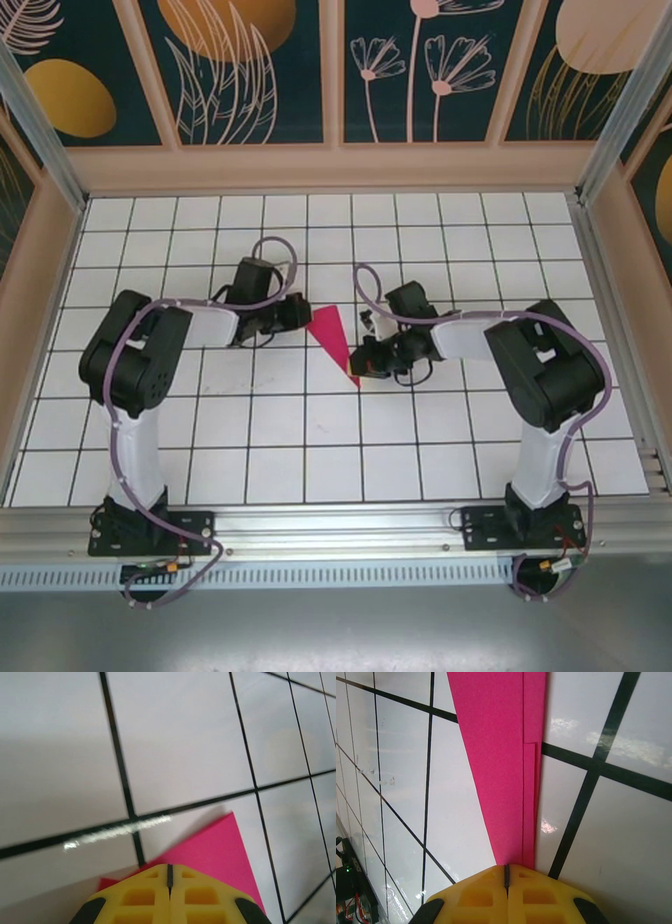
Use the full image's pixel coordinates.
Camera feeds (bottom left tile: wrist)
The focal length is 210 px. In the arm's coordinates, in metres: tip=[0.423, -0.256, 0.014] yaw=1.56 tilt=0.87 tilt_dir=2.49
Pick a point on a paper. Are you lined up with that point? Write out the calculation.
Paper: at (210, 848)
Where the gripper would land if it went straight down: (163, 873)
Error right in the picture ≈ 0.031 m
Error up in the picture ≈ 0.010 m
Picture right, in the arm's axes = (cos(yaw), sin(yaw)) = (cos(1.56), sin(1.56)) = (0.011, 1.000)
Picture up, in the arm's axes = (-sin(yaw), cos(yaw)) = (-1.000, 0.011)
Move = error right × picture right + error up × picture up = 0.031 × (0.011, 1.000) + 0.010 × (-1.000, 0.011) = (-0.010, 0.031) m
Goal = tip + move = (0.423, -0.256) + (-0.010, 0.031) = (0.413, -0.225) m
Distance to move = √((-0.010)² + 0.031²) = 0.033 m
Lined up (within 0.02 m)? 0.033 ≥ 0.02, so no
